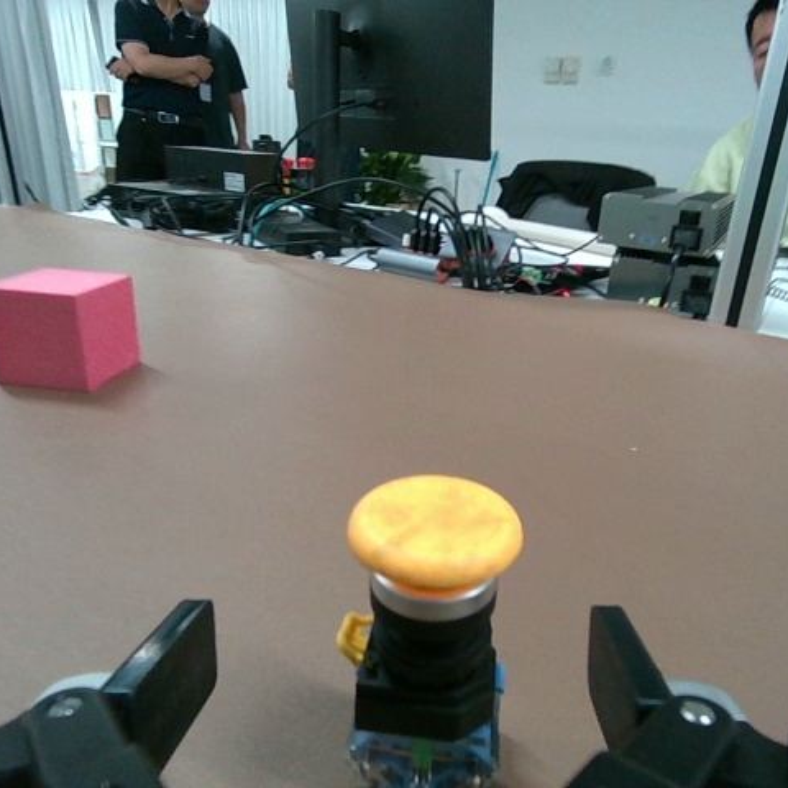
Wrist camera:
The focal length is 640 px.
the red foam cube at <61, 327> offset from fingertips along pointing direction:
20.4 centimetres.
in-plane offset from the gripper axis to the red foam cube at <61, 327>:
Left by 20.8 centimetres, up by 8.7 centimetres.
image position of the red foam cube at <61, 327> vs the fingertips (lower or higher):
Higher.
